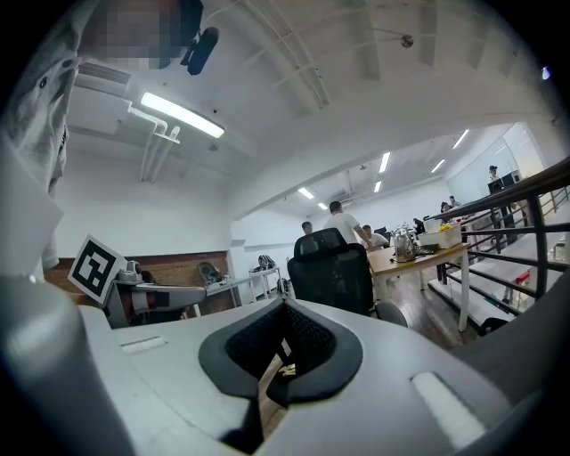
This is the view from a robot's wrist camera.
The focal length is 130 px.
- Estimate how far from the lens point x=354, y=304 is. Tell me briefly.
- Its depth is about 67 centimetres.
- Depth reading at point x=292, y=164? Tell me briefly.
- Around 229 centimetres.
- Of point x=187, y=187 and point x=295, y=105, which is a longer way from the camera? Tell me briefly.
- Point x=187, y=187, I'd say.
